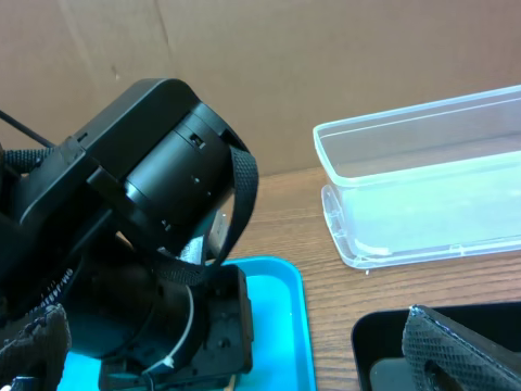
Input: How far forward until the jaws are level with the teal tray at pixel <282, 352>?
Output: 143 millimeters
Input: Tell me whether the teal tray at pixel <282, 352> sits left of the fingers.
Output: no
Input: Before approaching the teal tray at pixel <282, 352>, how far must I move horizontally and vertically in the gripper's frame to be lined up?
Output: right 40 millimeters, then down 173 millimeters
